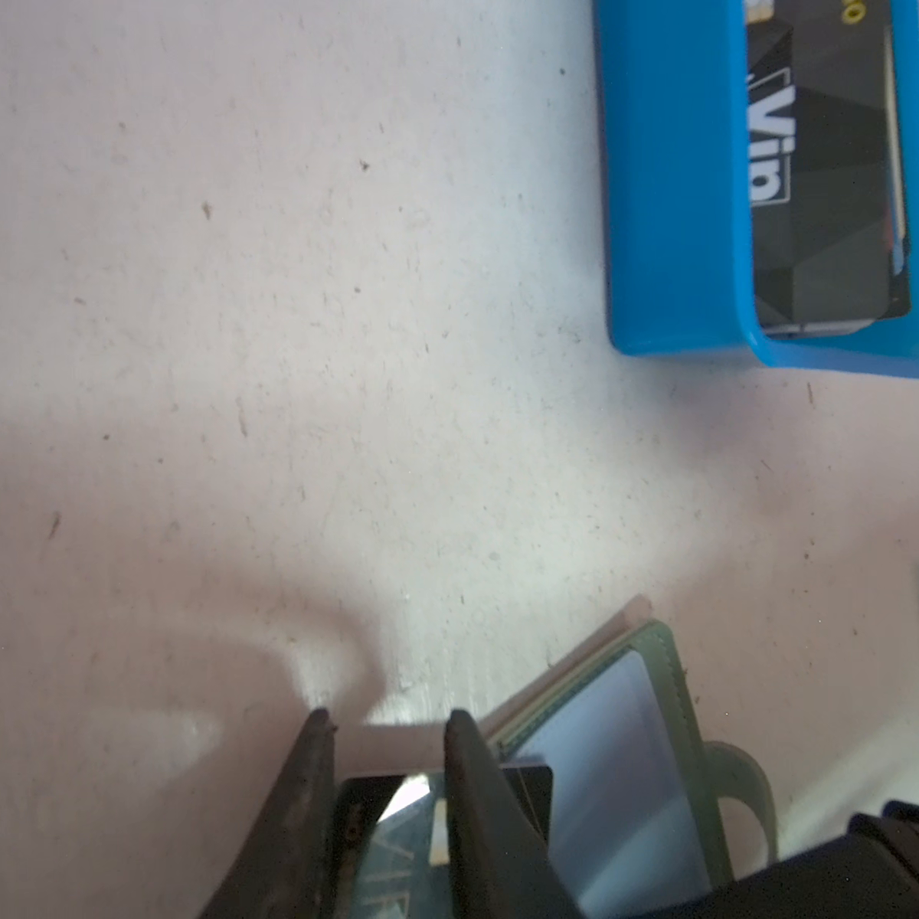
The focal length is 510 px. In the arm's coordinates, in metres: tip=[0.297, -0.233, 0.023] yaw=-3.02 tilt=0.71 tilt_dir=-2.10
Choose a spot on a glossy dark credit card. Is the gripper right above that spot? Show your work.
Glossy dark credit card: pixel (391, 843)
Where the gripper would land: (357, 722)
Error right in the picture ≈ 0.005 m
Error up in the picture ≈ -0.021 m
Picture right, in the arm's axes = (cos(yaw), sin(yaw)) = (cos(-3.02), sin(-3.02)) = (-0.993, -0.121)
Picture up, in the arm's axes = (-sin(yaw), cos(yaw)) = (0.121, -0.993)
Move = error right · picture right + error up · picture up = 0.005 · (-0.993, -0.121) + (-0.021) · (0.121, -0.993) = (-0.008, 0.020) m
Goal = tip + move = (0.297, -0.233) + (-0.008, 0.020) = (0.289, -0.213) m
Length of the move = √((-0.008)² + 0.020²) = 0.022 m
Lined up (within 0.02 m)? 0.022 ≥ 0.02, so no
